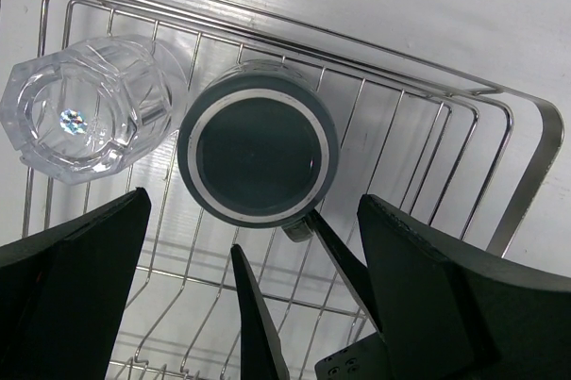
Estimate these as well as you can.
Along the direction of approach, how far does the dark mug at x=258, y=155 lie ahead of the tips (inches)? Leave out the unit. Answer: 1.4
